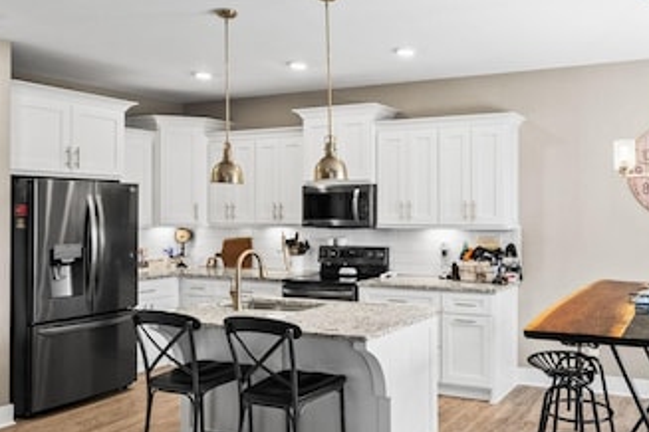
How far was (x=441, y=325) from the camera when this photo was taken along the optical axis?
209 inches

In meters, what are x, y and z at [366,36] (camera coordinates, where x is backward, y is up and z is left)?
(-4.48, 1.21, -0.29)

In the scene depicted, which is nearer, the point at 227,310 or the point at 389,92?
the point at 227,310

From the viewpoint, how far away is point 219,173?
407cm

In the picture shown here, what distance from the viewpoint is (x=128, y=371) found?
5837 mm

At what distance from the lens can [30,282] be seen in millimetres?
5184

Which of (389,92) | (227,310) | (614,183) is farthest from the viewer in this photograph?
(389,92)

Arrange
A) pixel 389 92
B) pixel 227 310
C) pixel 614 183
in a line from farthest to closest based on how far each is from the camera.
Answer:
pixel 389 92 > pixel 614 183 > pixel 227 310

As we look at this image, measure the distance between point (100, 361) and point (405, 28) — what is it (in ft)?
11.4

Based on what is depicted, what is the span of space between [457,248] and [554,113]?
4.75 ft

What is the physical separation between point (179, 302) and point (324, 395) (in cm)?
356

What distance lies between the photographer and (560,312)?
3.36 m

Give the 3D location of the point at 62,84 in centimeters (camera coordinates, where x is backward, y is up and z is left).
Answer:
(-655, 121, 231)

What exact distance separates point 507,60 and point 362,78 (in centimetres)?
140

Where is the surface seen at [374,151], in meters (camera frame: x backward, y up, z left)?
(-5.95, 0.57, -0.45)

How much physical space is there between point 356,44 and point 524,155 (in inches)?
70.5

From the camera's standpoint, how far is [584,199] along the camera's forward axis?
5.19 metres

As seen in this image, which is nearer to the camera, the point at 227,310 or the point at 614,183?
the point at 227,310

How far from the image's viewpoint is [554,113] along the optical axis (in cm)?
531

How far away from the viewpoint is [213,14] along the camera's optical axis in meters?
4.14

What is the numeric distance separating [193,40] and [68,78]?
6.90 ft

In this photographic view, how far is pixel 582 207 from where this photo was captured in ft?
17.0
